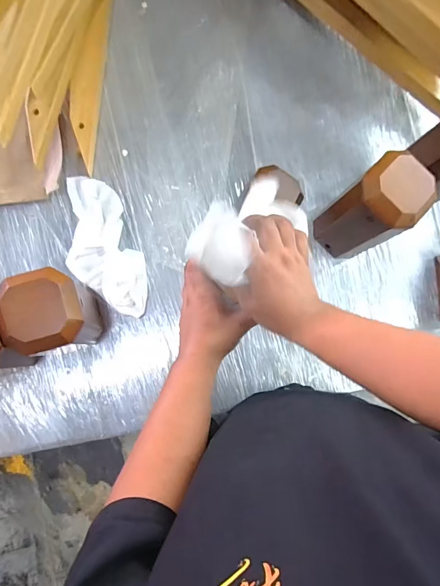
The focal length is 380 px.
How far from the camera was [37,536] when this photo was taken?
1.261 meters

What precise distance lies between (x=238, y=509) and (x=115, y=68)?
0.731 metres

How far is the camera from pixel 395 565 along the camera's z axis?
178 millimetres

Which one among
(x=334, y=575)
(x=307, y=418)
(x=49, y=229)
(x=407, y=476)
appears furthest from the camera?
(x=49, y=229)

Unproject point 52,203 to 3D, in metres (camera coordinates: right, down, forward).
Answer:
(-0.284, -0.148, 0.647)

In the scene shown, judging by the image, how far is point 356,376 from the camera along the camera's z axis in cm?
41.4

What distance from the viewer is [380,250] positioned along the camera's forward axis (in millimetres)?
734

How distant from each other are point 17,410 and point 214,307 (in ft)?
1.266

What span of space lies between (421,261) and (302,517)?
642mm

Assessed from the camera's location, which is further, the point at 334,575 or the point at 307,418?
the point at 307,418

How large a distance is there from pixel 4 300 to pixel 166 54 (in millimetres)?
543

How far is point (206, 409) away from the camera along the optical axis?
0.435 m

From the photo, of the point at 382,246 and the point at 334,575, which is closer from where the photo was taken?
the point at 334,575

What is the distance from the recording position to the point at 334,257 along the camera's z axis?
2.351 ft

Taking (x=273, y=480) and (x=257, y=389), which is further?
(x=257, y=389)

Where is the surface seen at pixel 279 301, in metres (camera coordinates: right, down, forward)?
(0.069, 0.012, 0.450)

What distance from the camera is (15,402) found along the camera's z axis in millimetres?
595

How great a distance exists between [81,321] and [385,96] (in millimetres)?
715

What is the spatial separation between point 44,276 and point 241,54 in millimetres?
565

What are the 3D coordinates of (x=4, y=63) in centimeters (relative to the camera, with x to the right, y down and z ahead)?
(-26.8, -28.0, 49.2)

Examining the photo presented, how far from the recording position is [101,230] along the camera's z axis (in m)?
0.647

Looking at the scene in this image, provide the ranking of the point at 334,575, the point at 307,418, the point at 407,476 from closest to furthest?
the point at 334,575 → the point at 407,476 → the point at 307,418

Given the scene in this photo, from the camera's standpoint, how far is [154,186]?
0.682 meters
